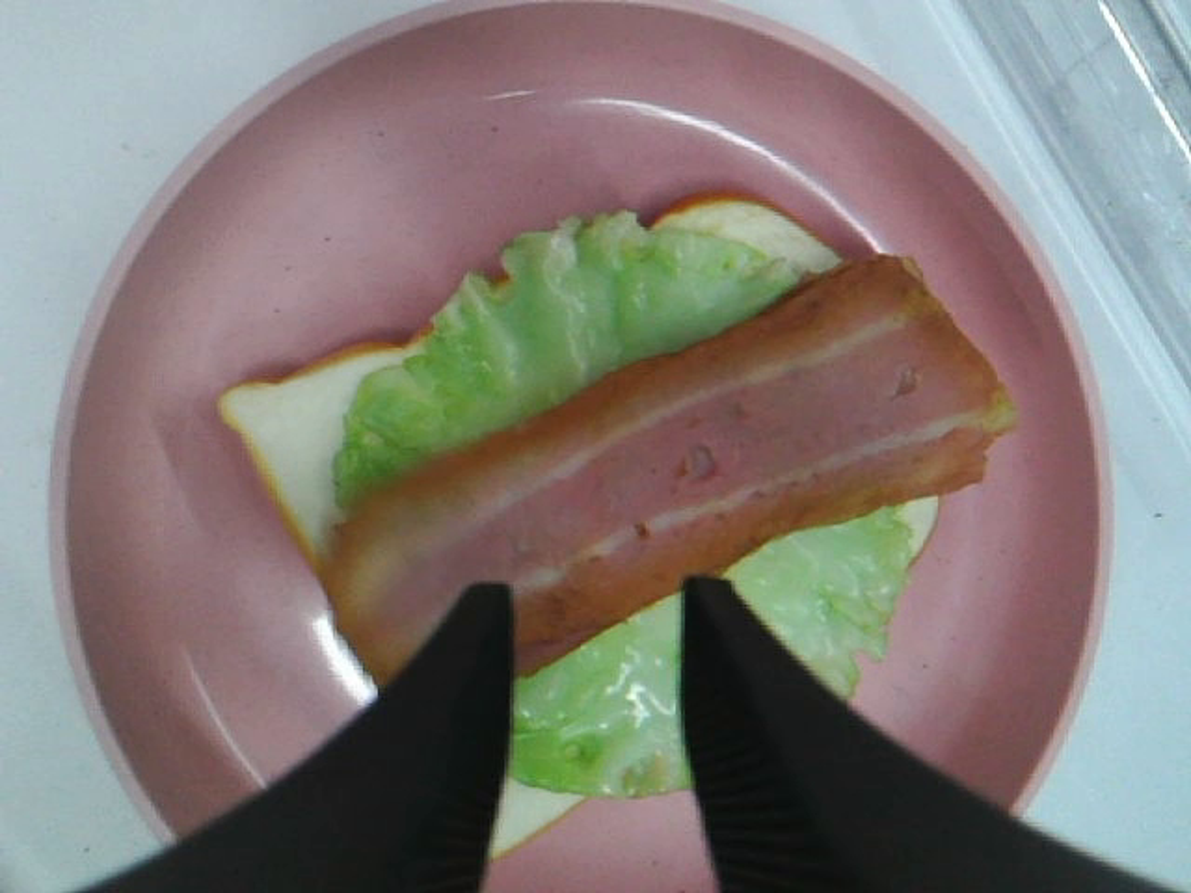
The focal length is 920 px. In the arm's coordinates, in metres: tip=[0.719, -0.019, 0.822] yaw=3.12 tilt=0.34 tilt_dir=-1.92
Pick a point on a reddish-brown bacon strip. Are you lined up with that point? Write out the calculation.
Reddish-brown bacon strip: at (842, 404)
Spot straight below the gripper: (553, 559)
Gap right in the picture ≈ 0.056 m
Gap up in the picture ≈ 0.030 m
Picture right, in the arm's axes = (cos(yaw), sin(yaw)) = (cos(3.12), sin(3.12)) = (-1.000, 0.022)
Picture up, in the arm's axes = (-sin(yaw), cos(yaw)) = (-0.022, -1.000)
Move = gap right × picture right + gap up × picture up = 0.056 × (-1.000, 0.022) + 0.030 × (-0.022, -1.000) = (-0.057, -0.029) m
New position = tip + move = (0.719, -0.019) + (-0.057, -0.029) = (0.662, -0.048) m
Length of the move = √((-0.057)² + (-0.029)²) = 0.064 m
Lined up (within 0.02 m)? 0.064 ≥ 0.02, so no
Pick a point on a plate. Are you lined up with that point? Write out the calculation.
Plate: at (449, 131)
Spot straight below the gripper: (553, 559)
Gap right in the picture ≈ -0.021 m
Gap up in the picture ≈ 0.087 m
Picture right, in the arm's axes = (cos(yaw), sin(yaw)) = (cos(3.12), sin(3.12)) = (-1.000, 0.022)
Picture up, in the arm's axes = (-sin(yaw), cos(yaw)) = (-0.022, -1.000)
Move = gap right × picture right + gap up × picture up = -0.021 × (-1.000, 0.022) + 0.087 × (-0.022, -1.000) = (0.019, -0.087) m
New position = tip + move = (0.719, -0.019) + (0.019, -0.087) = (0.738, -0.106) m
Length of the move = √(0.019² + (-0.087)²) = 0.089 m
Lined up (within 0.02 m)? 0.089 ≥ 0.02, so no
